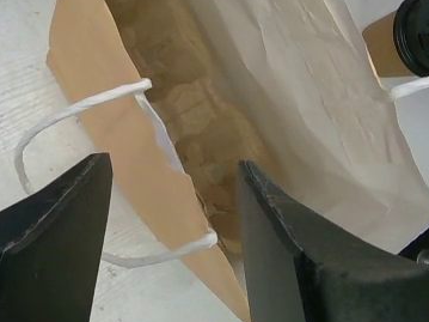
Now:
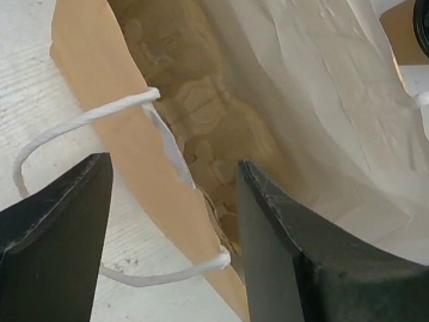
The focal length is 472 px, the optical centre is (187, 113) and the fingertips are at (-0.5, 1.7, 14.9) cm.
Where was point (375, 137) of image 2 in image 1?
[355, 132]
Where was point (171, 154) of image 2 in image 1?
[163, 143]
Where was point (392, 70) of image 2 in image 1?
[368, 67]
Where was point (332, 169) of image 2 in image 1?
[316, 167]
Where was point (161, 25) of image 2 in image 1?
[154, 33]
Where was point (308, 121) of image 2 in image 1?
[293, 121]
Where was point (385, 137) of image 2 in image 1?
[363, 132]
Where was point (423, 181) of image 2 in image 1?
[399, 173]
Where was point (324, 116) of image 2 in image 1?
[307, 115]
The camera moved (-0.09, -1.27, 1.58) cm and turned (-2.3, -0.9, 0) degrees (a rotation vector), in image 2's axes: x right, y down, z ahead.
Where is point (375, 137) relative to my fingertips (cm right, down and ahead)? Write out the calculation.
Match in image 1: (355, 132)
Lens distortion: small
Corrected for the turn = (355, 132) rotated by (2.3, 0.9, 0) degrees = (363, 113)
Shift in y = 113 - 137 = -24 px
Pixels from centre = 113 - 113 = 0 px
Depth = (focal length · move down - pixels from centre · move ahead) / shift = (472 · (-1.27) - 0 · 1.58) / (-24) = (-599.44 - 0) / (-24) = -599.44 / (-24) = 25.0 cm
Right of the camera = (x - centre x) · depth / focal length = (375 - 187) · 25.0 / 472 = 10.0 cm
Down from the camera = (y - centre y) · depth / focal length = (137 - 113) · 25.0 / 472 = 1.3 cm
Offset = (right, down, depth) - fingertips = (10.0, 1.3, 25.0) - (-0.5, 1.7, 14.9) = (10.5, -0.4, 10.1) cm
Would the fingertips close on that exact spot? no
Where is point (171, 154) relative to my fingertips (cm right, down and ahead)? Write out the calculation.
Match in image 1: (163, 143)
Lens distortion: small
Corrected for the turn = (163, 143) rotated by (2.3, 0.9, 0) degrees = (170, 124)
Shift in y = 124 - 154 = -30 px
Pixels from centre = 124 - 113 = 11 px
Depth = (focal length · move down - pixels from centre · move ahead) / shift = (472 · (-1.27) - 11 · 1.58) / (-30) = (-599.44 - 17.38) / (-30) = -616.82 / (-30) = 20.6 cm
Right of the camera = (x - centre x) · depth / focal length = (171 - 187) · 20.6 / 472 = -0.7 cm
Down from the camera = (y - centre y) · depth / focal length = (154 - 113) · 20.6 / 472 = 1.8 cm
Offset = (right, down, depth) - fingertips = (-0.7, 1.8, 20.6) - (-0.5, 1.7, 14.9) = (-0.2, 0.1, 5.7) cm
Would the fingertips close on that exact spot? no
